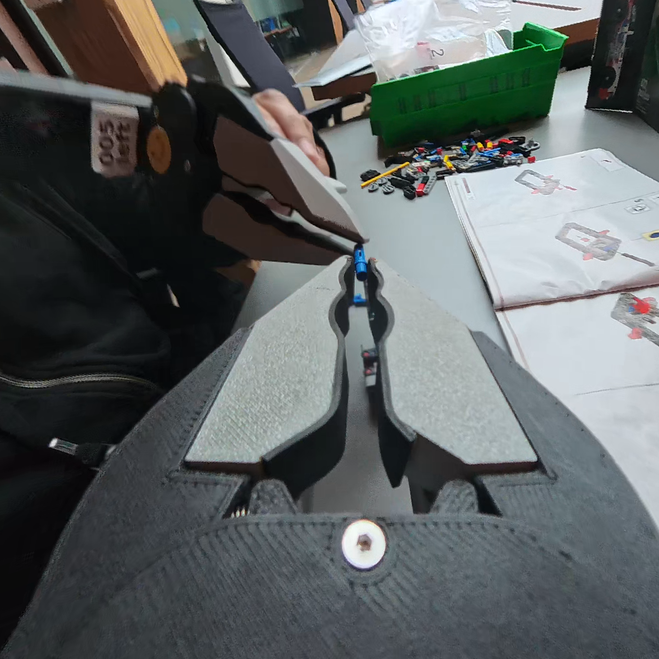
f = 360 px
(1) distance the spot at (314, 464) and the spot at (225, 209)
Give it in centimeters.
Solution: 15.9cm.
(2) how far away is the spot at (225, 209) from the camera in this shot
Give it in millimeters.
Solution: 193mm.
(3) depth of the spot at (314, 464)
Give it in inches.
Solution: 2.9in.
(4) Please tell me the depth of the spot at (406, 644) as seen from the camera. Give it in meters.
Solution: 0.044m.
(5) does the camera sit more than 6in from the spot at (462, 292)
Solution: Yes.
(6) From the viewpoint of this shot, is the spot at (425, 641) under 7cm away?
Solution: Yes.
